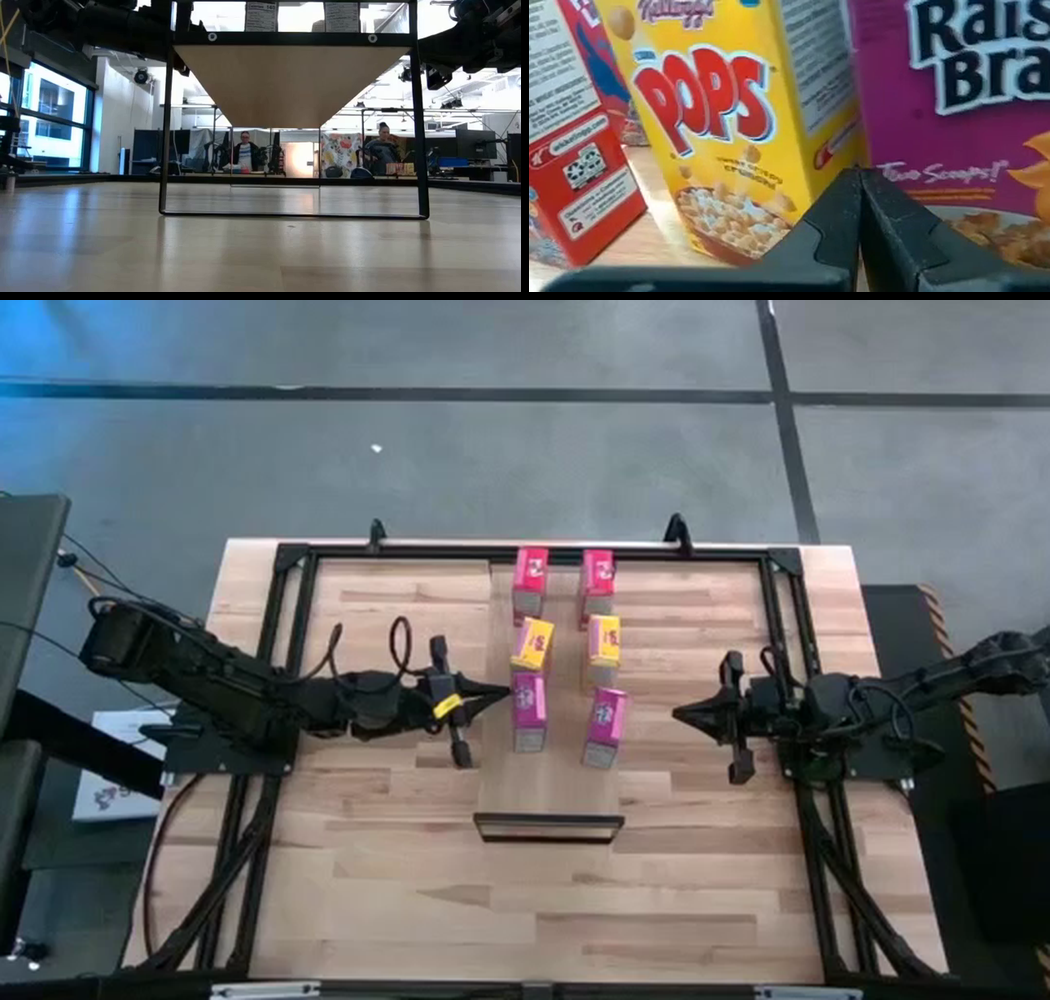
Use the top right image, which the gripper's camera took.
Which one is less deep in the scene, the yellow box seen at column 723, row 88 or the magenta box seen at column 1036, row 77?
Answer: The magenta box.
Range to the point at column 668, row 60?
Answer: About 12.7cm.
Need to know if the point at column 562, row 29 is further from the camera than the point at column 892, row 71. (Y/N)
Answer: Y.
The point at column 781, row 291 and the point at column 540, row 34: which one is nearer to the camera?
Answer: The point at column 781, row 291.
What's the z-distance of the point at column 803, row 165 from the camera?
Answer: About 11.5cm.
